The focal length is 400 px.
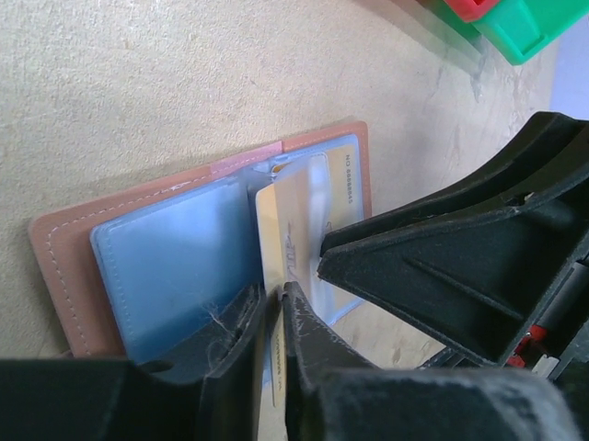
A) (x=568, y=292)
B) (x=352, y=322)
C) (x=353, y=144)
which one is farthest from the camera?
(x=352, y=322)

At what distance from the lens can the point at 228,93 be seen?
0.479ft

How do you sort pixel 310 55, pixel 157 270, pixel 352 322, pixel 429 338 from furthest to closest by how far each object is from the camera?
1. pixel 429 338
2. pixel 352 322
3. pixel 310 55
4. pixel 157 270

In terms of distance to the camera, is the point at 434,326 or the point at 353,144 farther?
the point at 353,144

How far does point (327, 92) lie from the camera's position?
18.9 cm

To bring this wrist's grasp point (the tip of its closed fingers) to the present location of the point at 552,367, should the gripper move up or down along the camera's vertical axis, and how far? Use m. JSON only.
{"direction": "down", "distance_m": 0.028}

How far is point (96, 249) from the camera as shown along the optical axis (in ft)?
0.36

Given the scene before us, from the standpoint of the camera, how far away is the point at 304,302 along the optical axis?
0.386 ft

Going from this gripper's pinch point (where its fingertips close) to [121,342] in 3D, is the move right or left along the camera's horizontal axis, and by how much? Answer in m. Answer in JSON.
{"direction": "left", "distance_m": 0.046}

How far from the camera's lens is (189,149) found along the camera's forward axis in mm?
136

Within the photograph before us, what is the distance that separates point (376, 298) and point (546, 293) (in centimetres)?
6.1

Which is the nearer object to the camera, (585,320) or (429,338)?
(585,320)

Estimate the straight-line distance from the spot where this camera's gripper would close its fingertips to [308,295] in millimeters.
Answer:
35

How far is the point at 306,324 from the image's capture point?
0.319ft

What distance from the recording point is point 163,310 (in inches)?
4.92

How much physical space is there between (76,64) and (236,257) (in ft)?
0.26

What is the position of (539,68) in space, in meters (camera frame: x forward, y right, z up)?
(0.519, 0.324, 0.201)

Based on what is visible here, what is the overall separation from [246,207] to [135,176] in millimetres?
41

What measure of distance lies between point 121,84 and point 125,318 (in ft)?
0.23

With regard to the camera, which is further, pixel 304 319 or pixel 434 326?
pixel 434 326

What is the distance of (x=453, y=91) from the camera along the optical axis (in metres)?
0.31

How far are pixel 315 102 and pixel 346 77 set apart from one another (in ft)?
0.09

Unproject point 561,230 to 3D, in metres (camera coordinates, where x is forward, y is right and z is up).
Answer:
(0.140, 0.096, -0.003)

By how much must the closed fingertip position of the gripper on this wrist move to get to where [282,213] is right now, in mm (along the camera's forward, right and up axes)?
(7, 3, 29)

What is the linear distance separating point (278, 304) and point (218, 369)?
0.266 feet

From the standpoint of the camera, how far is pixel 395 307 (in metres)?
0.16

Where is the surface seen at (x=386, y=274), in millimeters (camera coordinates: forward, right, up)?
(160, 38, -22)
